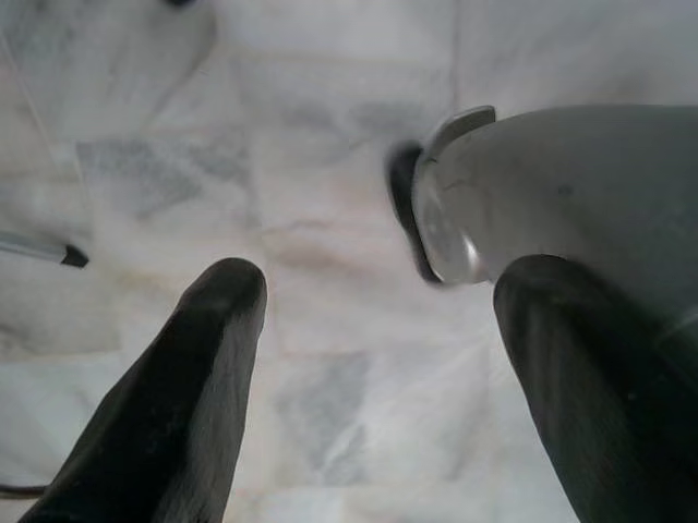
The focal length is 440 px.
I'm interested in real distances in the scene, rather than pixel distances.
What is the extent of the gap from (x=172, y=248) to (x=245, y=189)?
14.1 cm

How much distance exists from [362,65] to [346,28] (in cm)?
4.6

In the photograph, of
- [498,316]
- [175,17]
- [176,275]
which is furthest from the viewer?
[176,275]

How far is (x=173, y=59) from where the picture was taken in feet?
1.76

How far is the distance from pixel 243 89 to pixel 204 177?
12.5cm

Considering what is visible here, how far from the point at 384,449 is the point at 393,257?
319mm

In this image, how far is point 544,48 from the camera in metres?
0.53

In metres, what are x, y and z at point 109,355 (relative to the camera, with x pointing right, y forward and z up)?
(-0.386, 0.691, -0.142)

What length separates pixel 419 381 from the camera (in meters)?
0.66

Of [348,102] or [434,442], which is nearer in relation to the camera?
[348,102]

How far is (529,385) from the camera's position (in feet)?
0.29

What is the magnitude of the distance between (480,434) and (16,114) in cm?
81.1

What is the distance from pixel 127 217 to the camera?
609 mm

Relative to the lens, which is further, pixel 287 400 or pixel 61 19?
pixel 287 400

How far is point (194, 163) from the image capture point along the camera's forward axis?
0.58 m

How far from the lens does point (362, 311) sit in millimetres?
629

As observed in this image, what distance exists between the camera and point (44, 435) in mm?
782

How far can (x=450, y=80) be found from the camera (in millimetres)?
537

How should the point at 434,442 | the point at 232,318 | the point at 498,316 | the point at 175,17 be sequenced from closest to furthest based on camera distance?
the point at 232,318
the point at 498,316
the point at 175,17
the point at 434,442

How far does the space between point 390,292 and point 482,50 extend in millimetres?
330

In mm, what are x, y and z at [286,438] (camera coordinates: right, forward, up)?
(-105, 699, -276)

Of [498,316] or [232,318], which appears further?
[498,316]

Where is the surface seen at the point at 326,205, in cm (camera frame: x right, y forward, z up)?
(-3.4, 58.8, 8.1)
